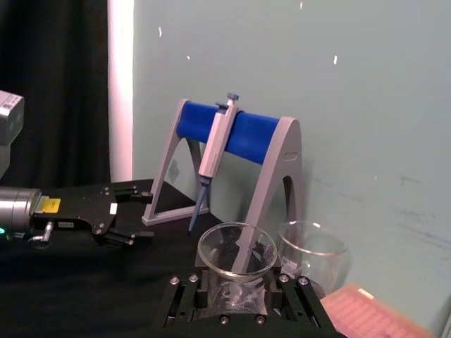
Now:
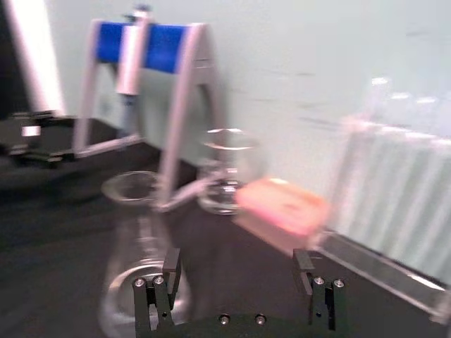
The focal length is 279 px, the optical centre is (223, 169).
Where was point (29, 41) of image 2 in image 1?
[119, 108]
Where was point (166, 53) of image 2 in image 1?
[252, 141]
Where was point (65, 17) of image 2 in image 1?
[153, 91]
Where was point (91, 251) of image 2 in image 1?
out of view
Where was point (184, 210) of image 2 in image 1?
hidden
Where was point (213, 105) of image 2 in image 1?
[294, 197]
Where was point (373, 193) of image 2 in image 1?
out of view
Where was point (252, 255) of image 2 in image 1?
out of view
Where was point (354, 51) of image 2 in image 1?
out of view
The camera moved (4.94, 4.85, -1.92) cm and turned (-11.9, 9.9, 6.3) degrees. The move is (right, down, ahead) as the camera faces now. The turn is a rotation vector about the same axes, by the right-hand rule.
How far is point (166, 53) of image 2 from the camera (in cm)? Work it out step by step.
Match in image 1: (252, 141)
Lens distortion: small
Corrected for the turn = (252, 141) rotated by (11.9, -9.9, -6.3) degrees = (197, 80)
Parallax in x = 197 - 166 = 31 px
Pixels from centre = 197 - 223 = -26 px
Depth = (focal length × move right - pixels from centre × move ahead) / parallax = (279 × 4.94 - (-26) × (-1.92)) / 31 = (1378.26 - 49.92) / 31 = 1328.34 / 31 = 42.8 cm
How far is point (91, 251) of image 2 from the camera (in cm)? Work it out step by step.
Match in image 1: out of view, so can't triangulate
Estimated depth ≈ 35.5 cm
